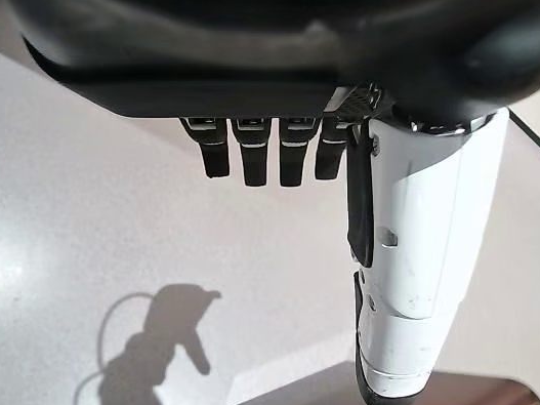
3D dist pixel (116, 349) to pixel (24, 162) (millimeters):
396
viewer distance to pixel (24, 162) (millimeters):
644
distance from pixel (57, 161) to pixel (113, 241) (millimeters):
203
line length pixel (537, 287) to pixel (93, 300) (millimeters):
1207
